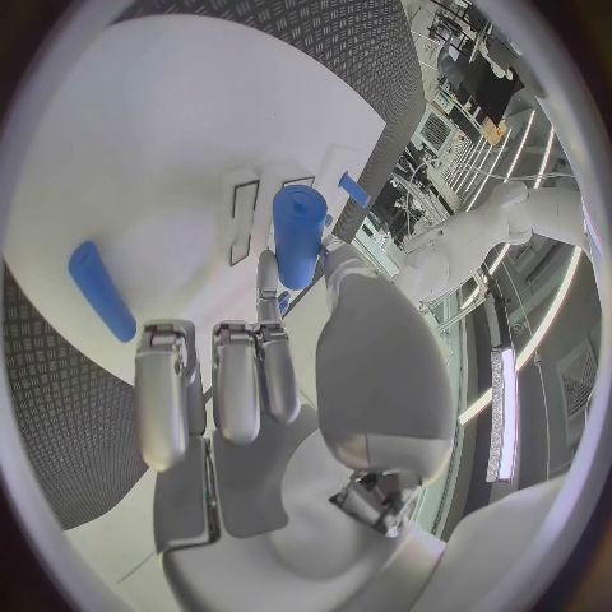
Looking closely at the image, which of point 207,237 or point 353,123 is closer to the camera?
point 207,237

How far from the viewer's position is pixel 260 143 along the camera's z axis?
0.09m

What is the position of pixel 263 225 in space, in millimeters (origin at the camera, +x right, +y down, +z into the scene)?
(-29, -52, 133)

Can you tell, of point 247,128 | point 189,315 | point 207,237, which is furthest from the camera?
point 189,315

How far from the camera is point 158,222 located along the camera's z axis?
68mm

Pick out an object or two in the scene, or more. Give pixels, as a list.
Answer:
- loose blue peg (102, 291)

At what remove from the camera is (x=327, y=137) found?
0.13 meters

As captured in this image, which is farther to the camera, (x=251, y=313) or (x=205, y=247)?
(x=251, y=313)

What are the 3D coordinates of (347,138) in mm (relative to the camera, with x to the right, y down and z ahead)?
(54, -150, 154)

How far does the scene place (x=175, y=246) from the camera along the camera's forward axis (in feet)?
0.28

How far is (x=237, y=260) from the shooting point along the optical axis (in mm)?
137

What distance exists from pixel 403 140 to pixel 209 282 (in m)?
0.56

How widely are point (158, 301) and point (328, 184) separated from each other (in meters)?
0.20

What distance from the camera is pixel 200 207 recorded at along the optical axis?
8.5cm

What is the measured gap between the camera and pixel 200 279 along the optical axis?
0.12 m

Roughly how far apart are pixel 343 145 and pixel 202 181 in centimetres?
16.0

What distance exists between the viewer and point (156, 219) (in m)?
0.07

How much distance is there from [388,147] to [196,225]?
0.41 metres
